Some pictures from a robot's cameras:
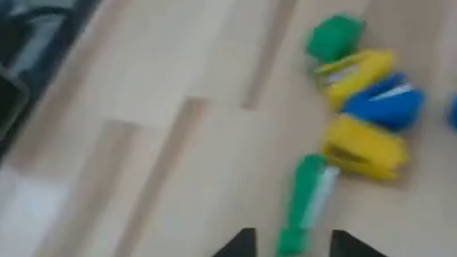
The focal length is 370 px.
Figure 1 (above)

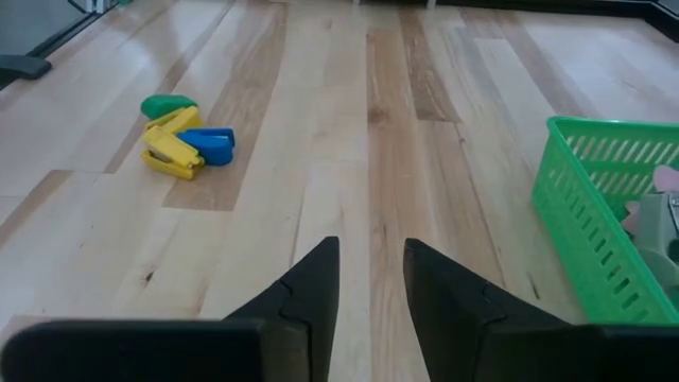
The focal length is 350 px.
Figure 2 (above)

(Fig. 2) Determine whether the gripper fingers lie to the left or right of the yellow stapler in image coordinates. Right.
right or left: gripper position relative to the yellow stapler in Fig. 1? Left.
